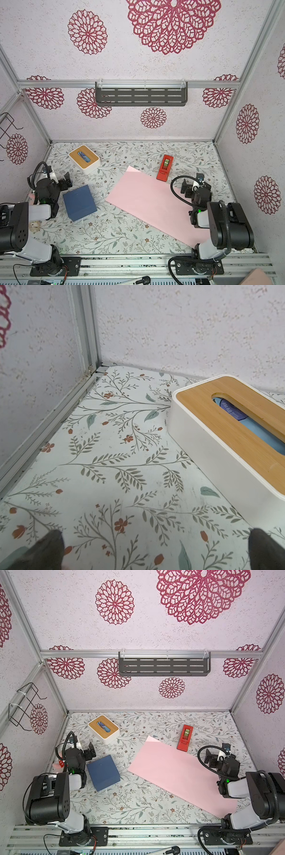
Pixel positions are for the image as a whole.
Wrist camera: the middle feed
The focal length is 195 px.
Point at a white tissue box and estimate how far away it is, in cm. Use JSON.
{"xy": [255, 441], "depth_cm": 19.9}
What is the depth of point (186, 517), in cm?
20.1
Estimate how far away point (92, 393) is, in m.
0.351
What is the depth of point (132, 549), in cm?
18.1
